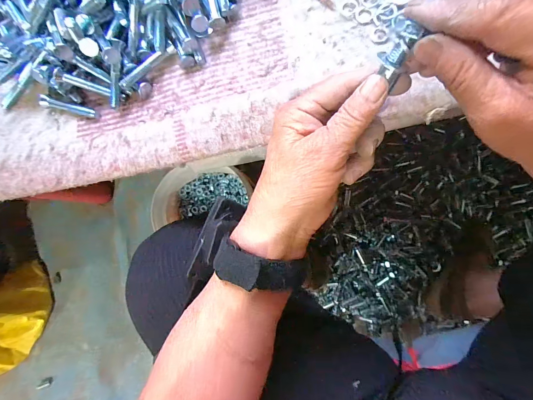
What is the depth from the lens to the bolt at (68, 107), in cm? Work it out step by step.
Edge pixels: (39, 99), (98, 116)
True size across the line of sight ≈ 5.6 cm
Size in pixels = √((98 − 39)² + (116 − 99)²) = 61 px
Focal length ≈ 280 px
Distance = focal length × true size ÷ size in pixels = 280 × 5.6 ÷ 61 = 25.7 cm
